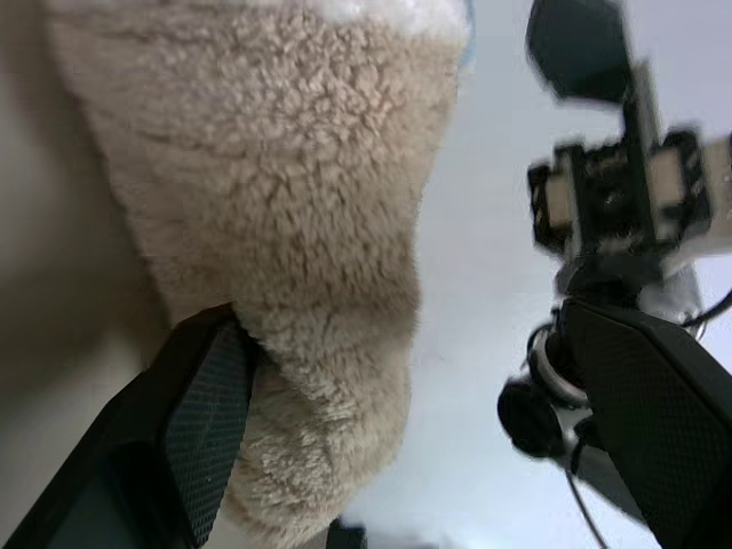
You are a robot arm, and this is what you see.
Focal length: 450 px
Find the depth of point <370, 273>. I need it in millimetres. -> 81
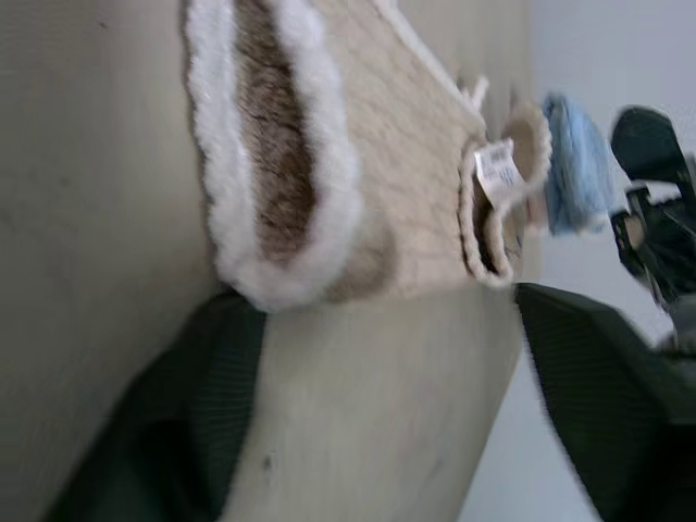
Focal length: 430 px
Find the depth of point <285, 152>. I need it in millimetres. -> 96
